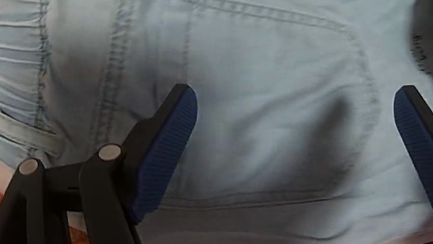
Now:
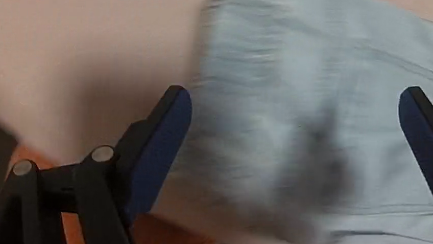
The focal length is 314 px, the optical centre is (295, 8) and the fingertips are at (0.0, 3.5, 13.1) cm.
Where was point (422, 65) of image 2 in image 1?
[267, 4]
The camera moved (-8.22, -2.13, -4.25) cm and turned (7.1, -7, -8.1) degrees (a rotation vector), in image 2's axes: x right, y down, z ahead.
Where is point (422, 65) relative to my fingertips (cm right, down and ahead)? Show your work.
Same point in image 1: (267, 4)
Lens distortion: too large to triangulate
Depth: about 21.8 cm
Right of the camera: about 9.4 cm
Down from the camera: about 4.2 cm
From the fingertips = (right, down, depth) - fingertips = (9.4, 4.2, 21.8) - (0.0, 3.5, 13.1) = (9.4, 0.7, 8.7) cm
Between the fingers? no
